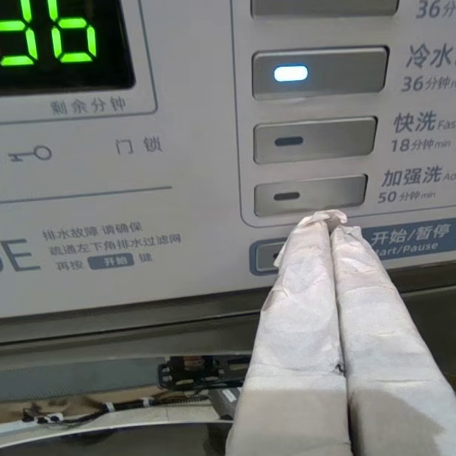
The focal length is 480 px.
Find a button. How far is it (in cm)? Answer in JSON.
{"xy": [344, 70], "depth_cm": 9.0}
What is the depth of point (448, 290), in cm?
15.7
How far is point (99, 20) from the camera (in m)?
0.080
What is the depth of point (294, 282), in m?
0.099
